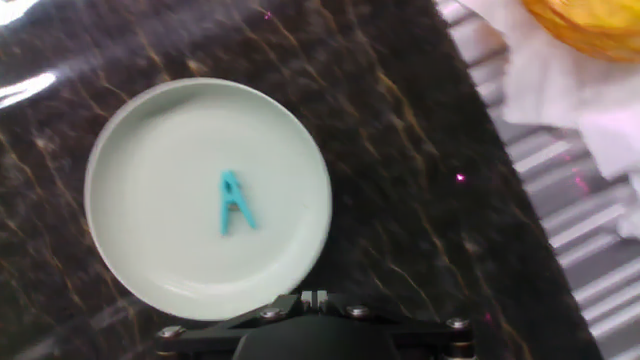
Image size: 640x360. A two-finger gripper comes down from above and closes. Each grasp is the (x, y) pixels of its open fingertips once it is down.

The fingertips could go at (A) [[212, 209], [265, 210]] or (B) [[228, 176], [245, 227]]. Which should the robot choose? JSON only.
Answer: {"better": "A", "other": "too_narrow"}

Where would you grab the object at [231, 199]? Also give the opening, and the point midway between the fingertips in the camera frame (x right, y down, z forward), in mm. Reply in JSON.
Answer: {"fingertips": [[210, 201], [264, 202]], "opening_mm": 47, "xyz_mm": [-76, 23, 401]}

